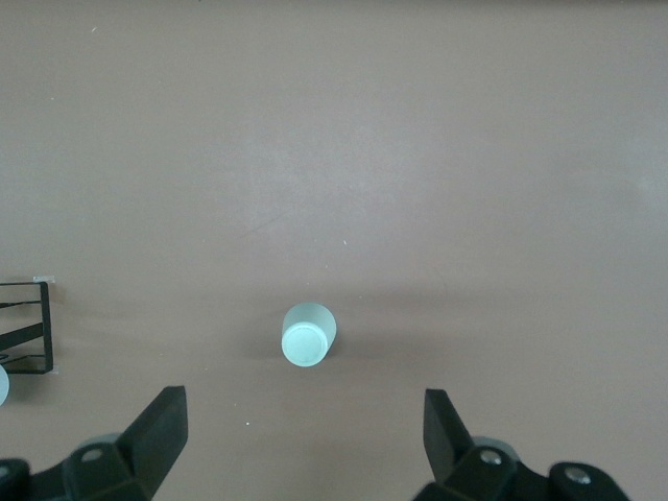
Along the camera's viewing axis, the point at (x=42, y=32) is 54.8 cm out.
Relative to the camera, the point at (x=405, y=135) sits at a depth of 55.2 cm.
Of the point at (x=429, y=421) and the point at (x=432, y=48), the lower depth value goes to the point at (x=429, y=421).
